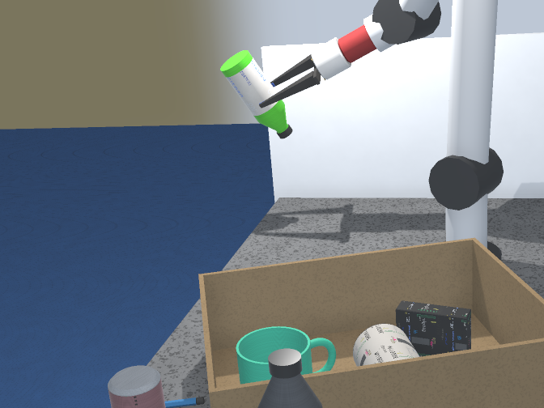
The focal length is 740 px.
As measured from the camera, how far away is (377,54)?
1536 mm

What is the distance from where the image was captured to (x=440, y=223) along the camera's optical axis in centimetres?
145.8

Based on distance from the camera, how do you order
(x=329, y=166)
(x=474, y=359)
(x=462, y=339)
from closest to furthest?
(x=474, y=359) < (x=462, y=339) < (x=329, y=166)

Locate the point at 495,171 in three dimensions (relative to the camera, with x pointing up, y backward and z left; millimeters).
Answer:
(53, -1173, -359)

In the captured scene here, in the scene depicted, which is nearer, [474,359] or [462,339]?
[474,359]

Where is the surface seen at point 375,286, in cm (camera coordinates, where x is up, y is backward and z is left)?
(-11.8, -105.2, -14.8)

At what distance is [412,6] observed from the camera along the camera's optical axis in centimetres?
123.6

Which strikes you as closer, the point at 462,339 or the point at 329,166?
the point at 462,339

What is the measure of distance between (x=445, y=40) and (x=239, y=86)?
1.461ft

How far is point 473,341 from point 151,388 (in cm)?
48.3

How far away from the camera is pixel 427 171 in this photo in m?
1.59

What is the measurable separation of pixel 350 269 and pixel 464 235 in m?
0.26

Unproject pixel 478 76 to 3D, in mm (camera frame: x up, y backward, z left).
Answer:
(193, -1101, -312)

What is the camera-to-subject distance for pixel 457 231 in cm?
119.4

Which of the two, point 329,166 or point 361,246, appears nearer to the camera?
point 361,246

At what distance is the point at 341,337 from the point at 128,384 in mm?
398

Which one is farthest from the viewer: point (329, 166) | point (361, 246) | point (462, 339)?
point (329, 166)

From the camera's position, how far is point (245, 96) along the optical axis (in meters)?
1.39

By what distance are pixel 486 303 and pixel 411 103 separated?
632mm

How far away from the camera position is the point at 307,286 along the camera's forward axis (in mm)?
1038

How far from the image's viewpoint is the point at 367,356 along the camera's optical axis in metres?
0.88

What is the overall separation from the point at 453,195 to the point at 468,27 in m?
0.26

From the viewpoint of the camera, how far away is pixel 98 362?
2364 millimetres
